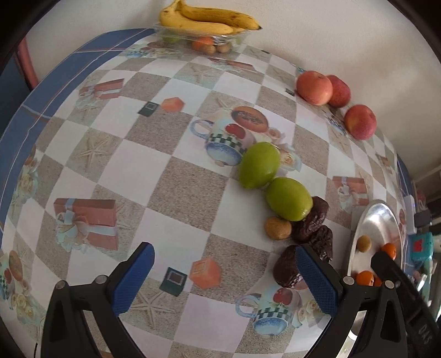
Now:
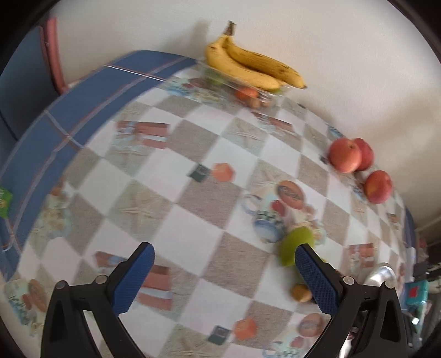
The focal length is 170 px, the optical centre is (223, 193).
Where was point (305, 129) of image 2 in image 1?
[268, 68]
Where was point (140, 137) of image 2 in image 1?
[98, 94]
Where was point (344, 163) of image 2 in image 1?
[314, 92]
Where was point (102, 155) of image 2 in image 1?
[66, 118]
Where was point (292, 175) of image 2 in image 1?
[249, 102]
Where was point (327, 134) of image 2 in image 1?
[295, 74]
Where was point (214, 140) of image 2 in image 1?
[165, 81]
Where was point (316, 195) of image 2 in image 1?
[281, 120]
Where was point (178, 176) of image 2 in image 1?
[129, 115]
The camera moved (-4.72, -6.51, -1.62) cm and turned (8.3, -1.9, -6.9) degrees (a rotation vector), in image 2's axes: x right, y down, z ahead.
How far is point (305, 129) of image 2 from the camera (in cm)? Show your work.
In image 1: (268, 68)
Lens distortion: too large to triangulate
Estimated depth ≈ 32.2 cm
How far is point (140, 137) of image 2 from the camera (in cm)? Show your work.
In image 1: (98, 94)
Lens distortion: too large to triangulate
Estimated depth ≈ 22.0 cm
